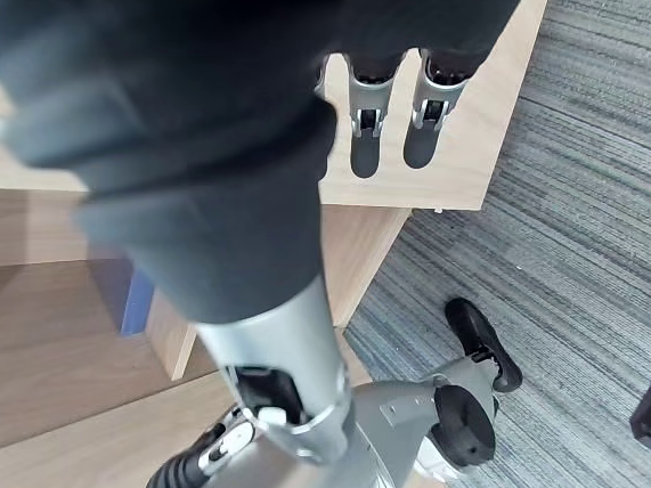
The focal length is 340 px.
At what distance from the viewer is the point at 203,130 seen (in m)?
0.07

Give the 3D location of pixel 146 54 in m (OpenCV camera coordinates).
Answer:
(-0.032, -0.034, 0.063)

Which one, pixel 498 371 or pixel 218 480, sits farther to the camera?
pixel 498 371

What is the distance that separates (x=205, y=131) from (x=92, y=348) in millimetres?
628

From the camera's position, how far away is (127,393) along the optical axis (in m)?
0.51

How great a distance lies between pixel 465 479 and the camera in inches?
27.96

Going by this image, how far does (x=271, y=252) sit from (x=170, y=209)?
0.100 feet

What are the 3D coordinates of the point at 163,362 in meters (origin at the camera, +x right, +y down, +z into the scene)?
(-0.274, 0.199, 0.575)

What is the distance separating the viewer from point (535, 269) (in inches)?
24.01

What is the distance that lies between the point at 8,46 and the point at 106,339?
0.63 m

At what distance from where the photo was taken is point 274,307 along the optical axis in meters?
0.12

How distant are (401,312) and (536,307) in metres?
0.27

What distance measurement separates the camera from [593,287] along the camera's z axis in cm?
55.6

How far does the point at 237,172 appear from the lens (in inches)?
3.22

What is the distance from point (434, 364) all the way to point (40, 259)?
0.82 metres

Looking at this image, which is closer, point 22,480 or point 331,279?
point 22,480

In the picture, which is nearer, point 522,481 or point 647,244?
point 647,244

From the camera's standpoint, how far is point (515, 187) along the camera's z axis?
0.62 m

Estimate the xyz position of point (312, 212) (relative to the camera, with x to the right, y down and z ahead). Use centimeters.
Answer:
(-0.4, -0.9, 10.3)

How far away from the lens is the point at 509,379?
0.63m

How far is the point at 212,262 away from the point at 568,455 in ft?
2.48

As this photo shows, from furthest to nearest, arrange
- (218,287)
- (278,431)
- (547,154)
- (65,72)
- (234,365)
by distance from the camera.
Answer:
(547,154) > (278,431) > (234,365) > (218,287) > (65,72)

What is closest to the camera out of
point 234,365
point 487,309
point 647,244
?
point 234,365
